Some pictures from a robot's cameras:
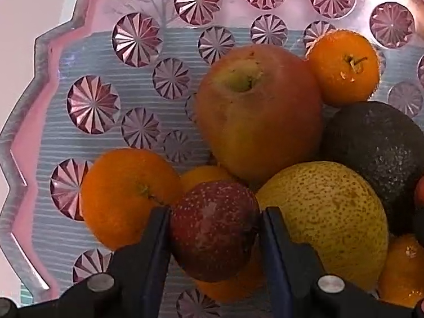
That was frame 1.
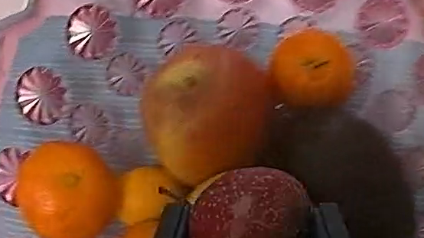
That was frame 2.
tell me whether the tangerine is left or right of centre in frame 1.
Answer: left
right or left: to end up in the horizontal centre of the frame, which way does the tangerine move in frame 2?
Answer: left
